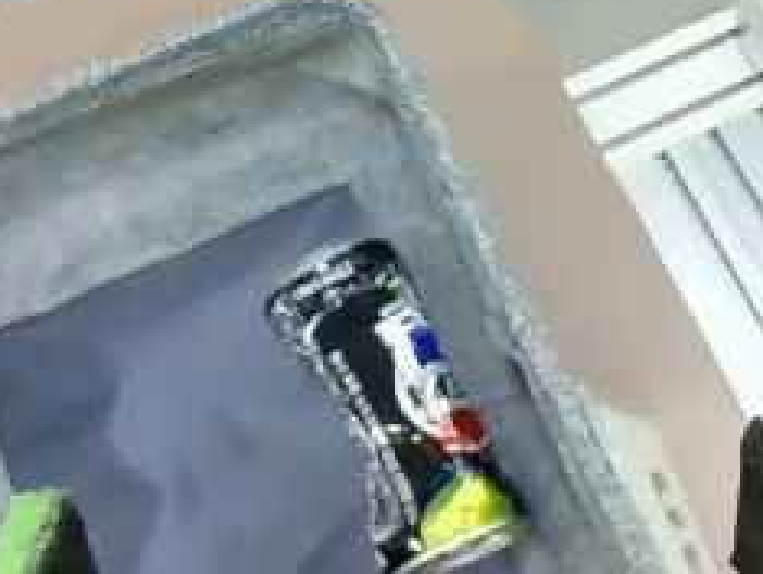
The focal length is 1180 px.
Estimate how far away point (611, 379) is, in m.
0.412
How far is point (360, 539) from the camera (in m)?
0.395
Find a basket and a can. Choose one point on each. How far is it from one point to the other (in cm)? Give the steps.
Basket: at (122, 112), depth ≈ 42.0 cm
Can: at (396, 409), depth ≈ 37.3 cm
Difference in the image plane ≈ 13.8 cm
Depth difference = 42.0 - 37.3 = 4.7 cm
Distance = √(difference in the image plane² + depth difference²) = √(13.8² + 4.7²) = 14.6 cm
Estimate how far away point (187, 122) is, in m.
0.441
